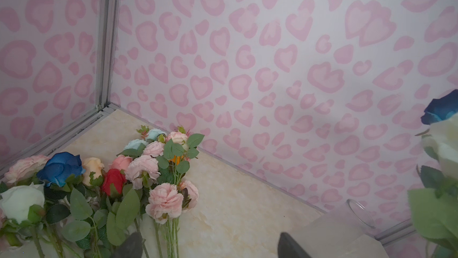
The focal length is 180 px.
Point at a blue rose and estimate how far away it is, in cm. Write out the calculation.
Location: (62, 166)
Endpoints: (52, 156), (66, 179)
Size in pixels = √((66 - 52)² + (179 - 156)²) = 27 px
True size ≈ 4.5 cm
Distance from the camera = focal length × true size / size in pixels = 180 × 4.5 / 27 = 30.0 cm
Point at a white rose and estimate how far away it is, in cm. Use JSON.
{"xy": [20, 197], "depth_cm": 26.1}
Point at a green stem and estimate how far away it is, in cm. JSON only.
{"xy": [32, 227], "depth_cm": 26.9}
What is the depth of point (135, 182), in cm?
40.6
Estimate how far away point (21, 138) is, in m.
0.418
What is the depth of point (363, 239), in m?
0.669
